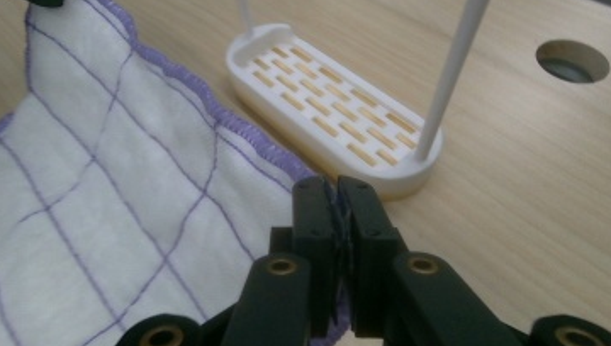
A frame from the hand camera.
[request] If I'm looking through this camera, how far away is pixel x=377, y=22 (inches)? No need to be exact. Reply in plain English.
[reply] The depth is 12 inches.
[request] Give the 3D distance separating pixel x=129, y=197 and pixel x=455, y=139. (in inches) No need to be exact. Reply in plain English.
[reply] It comes to 8 inches.
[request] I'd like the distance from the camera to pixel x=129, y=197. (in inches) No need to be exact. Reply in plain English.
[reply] Depth: 8 inches.
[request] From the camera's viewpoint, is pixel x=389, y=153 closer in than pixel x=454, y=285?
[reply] No
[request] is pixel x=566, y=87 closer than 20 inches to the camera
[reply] Yes
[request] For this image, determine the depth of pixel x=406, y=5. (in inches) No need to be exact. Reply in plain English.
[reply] Roughly 13 inches from the viewpoint.
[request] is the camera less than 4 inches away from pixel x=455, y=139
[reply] No
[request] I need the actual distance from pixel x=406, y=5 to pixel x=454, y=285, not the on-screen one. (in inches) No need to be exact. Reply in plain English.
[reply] It comes to 13 inches.
